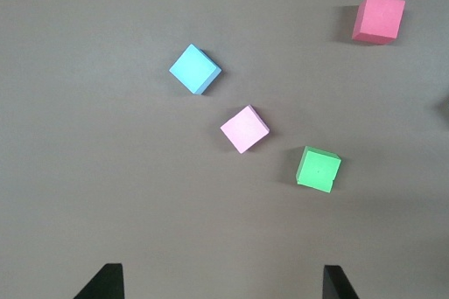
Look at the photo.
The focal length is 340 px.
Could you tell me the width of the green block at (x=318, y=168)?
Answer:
6.5 centimeters.
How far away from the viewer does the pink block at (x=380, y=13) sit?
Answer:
53.9 centimeters.
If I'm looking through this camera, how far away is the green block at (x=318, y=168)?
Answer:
58.8 centimeters.
